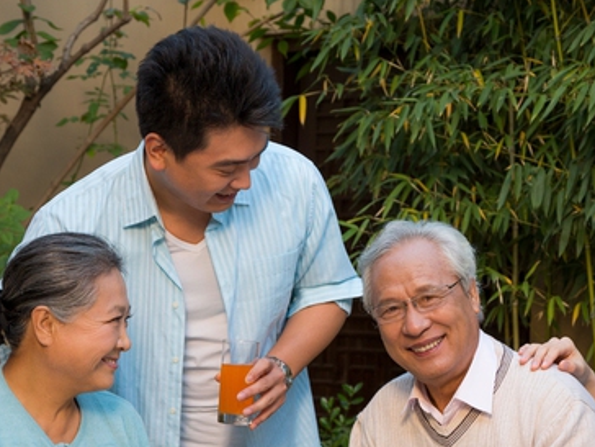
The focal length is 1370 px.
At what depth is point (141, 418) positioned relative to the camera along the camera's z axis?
108 inches

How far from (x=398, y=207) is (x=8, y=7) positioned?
72.0 inches

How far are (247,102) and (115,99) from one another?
3147 millimetres

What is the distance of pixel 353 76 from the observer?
17.2ft

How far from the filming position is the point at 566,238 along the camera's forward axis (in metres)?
4.49

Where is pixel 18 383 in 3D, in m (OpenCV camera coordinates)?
(-0.51, 0.29, 2.53)

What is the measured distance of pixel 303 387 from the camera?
9.69 ft

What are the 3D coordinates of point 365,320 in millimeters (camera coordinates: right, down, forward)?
(288, 410, 5794)

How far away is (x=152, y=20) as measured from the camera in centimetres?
598

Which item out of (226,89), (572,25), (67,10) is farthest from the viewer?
(67,10)

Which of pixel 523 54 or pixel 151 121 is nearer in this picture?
pixel 151 121

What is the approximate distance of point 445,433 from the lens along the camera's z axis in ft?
8.34

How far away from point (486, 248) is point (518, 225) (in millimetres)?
149

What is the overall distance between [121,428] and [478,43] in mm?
2817

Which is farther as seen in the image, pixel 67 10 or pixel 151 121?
pixel 67 10

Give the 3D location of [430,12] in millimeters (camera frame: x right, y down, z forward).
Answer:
(491, -776, 5052)

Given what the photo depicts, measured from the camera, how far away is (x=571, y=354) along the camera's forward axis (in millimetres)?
2565

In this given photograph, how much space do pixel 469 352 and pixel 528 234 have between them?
235 cm

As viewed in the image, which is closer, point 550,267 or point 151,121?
point 151,121

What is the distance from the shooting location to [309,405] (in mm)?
2954

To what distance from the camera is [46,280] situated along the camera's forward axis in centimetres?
252

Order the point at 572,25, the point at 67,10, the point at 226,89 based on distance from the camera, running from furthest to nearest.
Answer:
the point at 67,10 → the point at 572,25 → the point at 226,89

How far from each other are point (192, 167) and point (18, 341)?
45 centimetres
